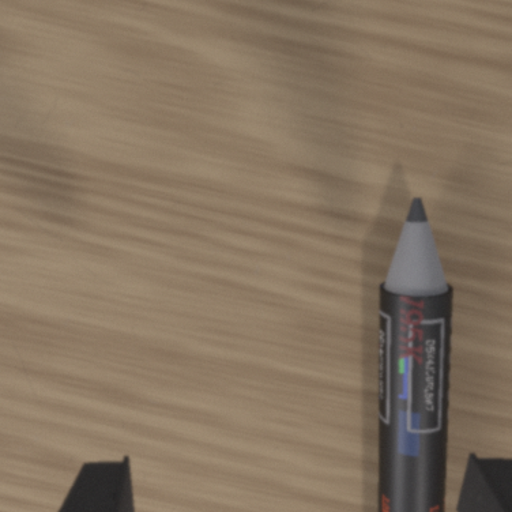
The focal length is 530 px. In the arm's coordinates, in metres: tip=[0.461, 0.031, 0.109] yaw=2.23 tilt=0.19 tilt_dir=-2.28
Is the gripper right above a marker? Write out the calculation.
Marker: pixel (414, 376)
Going straight down, the gripper lands at: (277, 359)
Error right in the image ≈ 0.034 m
Error up in the image ≈ 0.004 m
Image right, in the arm's axes = (cos(yaw), sin(yaw)) = (cos(2.23), sin(2.23)) = (-0.612, 0.790)
Image up, in the arm's axes = (-sin(yaw), cos(yaw)) = (-0.790, -0.612)
Move = error right × image right + error up × image up = 0.034 × (-0.612, 0.790) + 0.004 × (-0.790, -0.612) = (-0.024, 0.024) m
Goal = tip + move = (0.461, 0.031) + (-0.024, 0.024) = (0.437, 0.055) m
Length of the move = √((-0.024)² + 0.024²) = 0.034 m
Lined up (within 0.02 m)? 0.034 ≥ 0.02, so no
